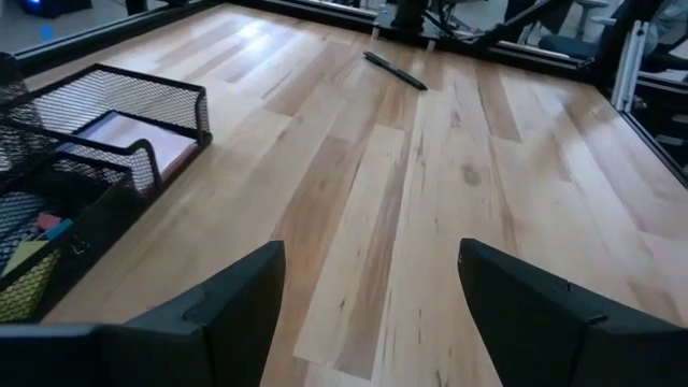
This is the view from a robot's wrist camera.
the spot at pixel (240,65) minus the spot at pixel (506,212) depth (centimetres): 15.9
the organizer seen at (162,102) observed depth (centimetres): 30.8
range the spot at pixel (72,273) to the organizer seen at (162,102) (centimetres): 16.7
